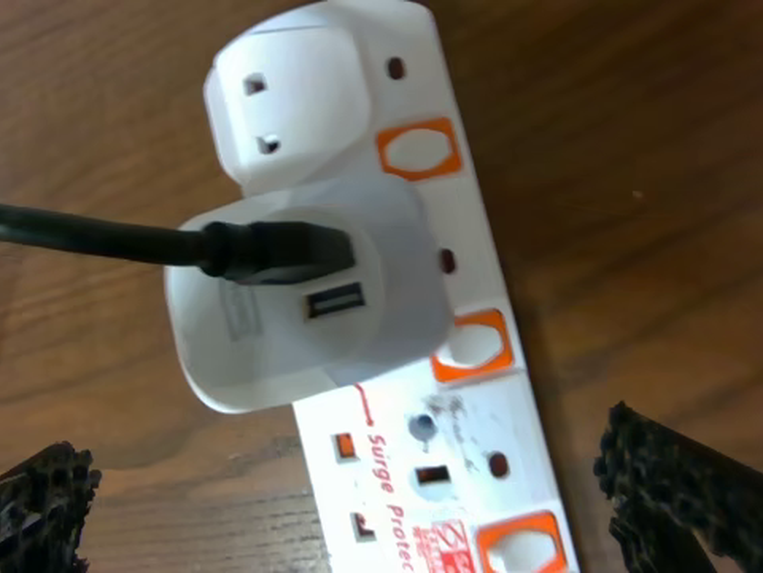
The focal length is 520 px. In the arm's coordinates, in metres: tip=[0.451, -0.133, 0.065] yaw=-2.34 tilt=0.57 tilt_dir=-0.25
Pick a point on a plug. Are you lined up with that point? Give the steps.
Plug: at (280, 343)
Going straight down, the gripper lands at: (376, 421)
Offset right in the picture ≈ -0.014 m
Offset up in the picture ≈ 0.023 m
Picture right, in the arm's axes = (cos(yaw), sin(yaw)) = (cos(-2.34), sin(-2.34)) = (-0.696, -0.718)
Picture up, in the arm's axes = (-sin(yaw), cos(yaw)) = (0.718, -0.696)
Move = offset right × picture right + offset up × picture up = -0.014 × (-0.696, -0.718) + 0.023 × (0.718, -0.696) = (0.026, -0.006) m
Goal = tip + move = (0.451, -0.133) + (0.026, -0.006) = (0.477, -0.139) m
Distance to move = √(0.026² + (-0.006)²) = 0.027 m
Lined up (within 0.02 m)? 0.027 ≥ 0.02, so no
